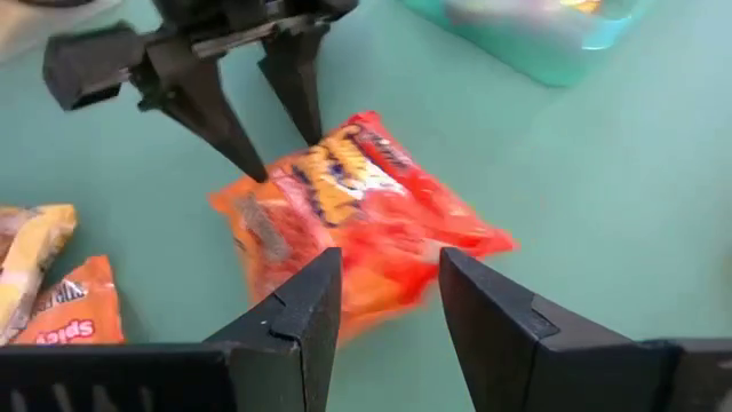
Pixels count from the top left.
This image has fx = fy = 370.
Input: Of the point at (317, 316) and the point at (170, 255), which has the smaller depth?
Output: the point at (317, 316)
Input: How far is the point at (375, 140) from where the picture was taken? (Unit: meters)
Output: 0.227 metres
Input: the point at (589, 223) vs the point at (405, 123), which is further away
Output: the point at (405, 123)
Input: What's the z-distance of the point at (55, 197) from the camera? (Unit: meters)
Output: 0.258 metres
